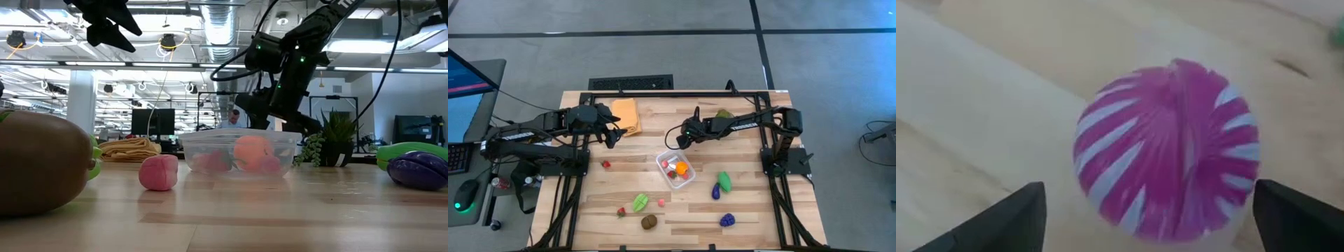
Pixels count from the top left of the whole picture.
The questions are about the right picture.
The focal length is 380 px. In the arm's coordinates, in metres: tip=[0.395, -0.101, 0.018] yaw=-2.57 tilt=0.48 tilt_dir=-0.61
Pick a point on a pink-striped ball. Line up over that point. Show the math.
Pink-striped ball: pixel (1166, 151)
Spot straight below the gripper: (1152, 194)
Gap right in the image ≈ 0.005 m
Gap up in the image ≈ 0.013 m
Image right, in the arm's axes = (cos(yaw), sin(yaw)) = (cos(-2.57), sin(-2.57)) = (-0.841, -0.541)
Image up, in the arm's axes = (-sin(yaw), cos(yaw)) = (0.541, -0.841)
Move = gap right * image right + gap up * image up = 0.005 * (-0.841, -0.541) + 0.013 * (0.541, -0.841) = (0.003, -0.014) m
New position = tip + move = (0.395, -0.101) + (0.003, -0.014) = (0.398, -0.115) m
Length of the move = sqrt(0.003^2 + (-0.014)^2) = 0.014 m
Lined up before the move (within 0.02 m)? 0.014 < 0.02, so yes
